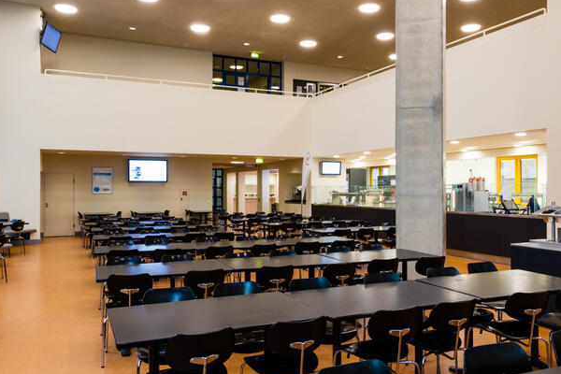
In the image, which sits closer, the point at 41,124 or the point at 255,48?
the point at 41,124

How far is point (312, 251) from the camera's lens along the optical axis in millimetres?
6791

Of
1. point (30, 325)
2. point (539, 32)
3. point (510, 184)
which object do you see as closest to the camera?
point (30, 325)

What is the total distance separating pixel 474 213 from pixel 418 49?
4.62 meters

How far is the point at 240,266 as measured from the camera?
4.97 m

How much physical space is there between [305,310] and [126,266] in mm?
2691

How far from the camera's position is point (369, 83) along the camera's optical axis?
12.5 metres

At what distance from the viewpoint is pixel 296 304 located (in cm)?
331

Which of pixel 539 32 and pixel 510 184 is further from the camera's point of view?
pixel 510 184

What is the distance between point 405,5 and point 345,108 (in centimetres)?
729

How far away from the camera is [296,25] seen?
44.4 ft

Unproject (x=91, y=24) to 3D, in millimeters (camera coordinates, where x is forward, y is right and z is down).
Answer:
(13953, -5250, -4532)

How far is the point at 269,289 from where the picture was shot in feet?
16.2

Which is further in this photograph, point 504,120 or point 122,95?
point 122,95

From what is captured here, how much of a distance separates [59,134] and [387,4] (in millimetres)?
8847

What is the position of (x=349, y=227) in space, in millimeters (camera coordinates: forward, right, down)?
(9957, 1427, 829)

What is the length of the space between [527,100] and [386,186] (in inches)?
231

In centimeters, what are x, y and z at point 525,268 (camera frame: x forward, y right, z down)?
(520, 268, 89)

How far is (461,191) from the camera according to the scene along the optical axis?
10223mm

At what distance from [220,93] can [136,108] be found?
7.89ft

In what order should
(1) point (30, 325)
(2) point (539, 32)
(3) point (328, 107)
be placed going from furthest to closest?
(3) point (328, 107), (2) point (539, 32), (1) point (30, 325)

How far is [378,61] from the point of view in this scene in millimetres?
17713

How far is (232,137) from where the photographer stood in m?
14.4
